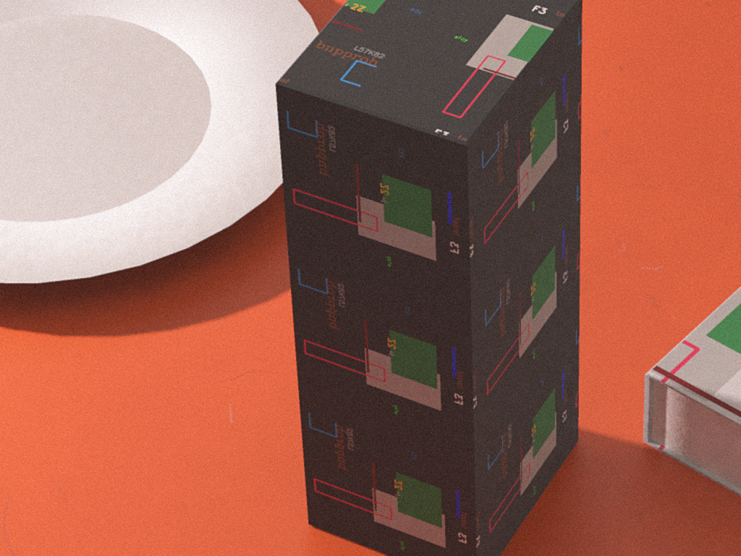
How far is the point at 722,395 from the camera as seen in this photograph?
3.637ft

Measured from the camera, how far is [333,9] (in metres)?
1.329

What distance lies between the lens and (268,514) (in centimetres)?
112.3

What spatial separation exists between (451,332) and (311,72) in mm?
96

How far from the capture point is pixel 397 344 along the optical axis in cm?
103.2

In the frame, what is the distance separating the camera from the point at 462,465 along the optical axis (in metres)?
1.055

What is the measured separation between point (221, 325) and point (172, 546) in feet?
0.363

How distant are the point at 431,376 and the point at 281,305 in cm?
17.6

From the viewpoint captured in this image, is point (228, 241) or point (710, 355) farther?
point (228, 241)

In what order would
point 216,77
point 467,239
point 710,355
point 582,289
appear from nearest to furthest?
point 467,239 < point 710,355 < point 582,289 < point 216,77

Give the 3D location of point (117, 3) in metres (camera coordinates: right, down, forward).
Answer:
(-0.104, -0.113, 1.326)

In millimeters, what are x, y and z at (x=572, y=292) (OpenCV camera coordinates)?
(68, 5, 1086)

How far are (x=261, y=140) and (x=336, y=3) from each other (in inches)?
4.09

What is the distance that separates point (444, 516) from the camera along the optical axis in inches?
42.40

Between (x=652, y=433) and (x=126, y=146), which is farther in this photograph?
(x=126, y=146)

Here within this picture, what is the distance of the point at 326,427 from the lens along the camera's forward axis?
1.078 m

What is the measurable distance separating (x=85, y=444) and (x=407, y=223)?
20.9 cm

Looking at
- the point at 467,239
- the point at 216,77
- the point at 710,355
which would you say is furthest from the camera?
the point at 216,77

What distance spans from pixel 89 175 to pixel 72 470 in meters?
0.154

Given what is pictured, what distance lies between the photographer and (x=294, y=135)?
3.258ft

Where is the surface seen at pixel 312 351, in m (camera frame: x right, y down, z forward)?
(-0.019, 0.024, 1.056)

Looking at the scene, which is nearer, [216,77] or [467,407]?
[467,407]

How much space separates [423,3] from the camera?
100.7 centimetres
